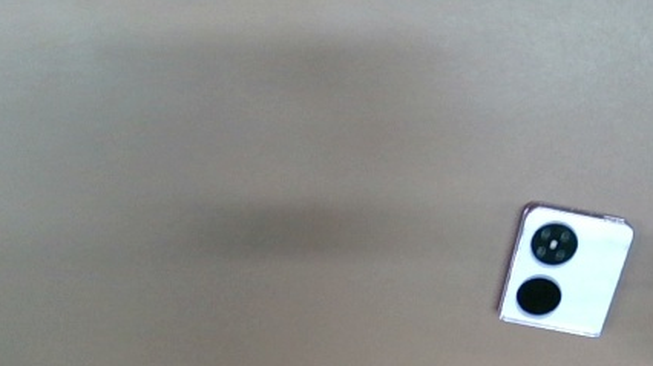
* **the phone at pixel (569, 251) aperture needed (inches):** 3
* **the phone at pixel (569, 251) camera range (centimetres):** 41
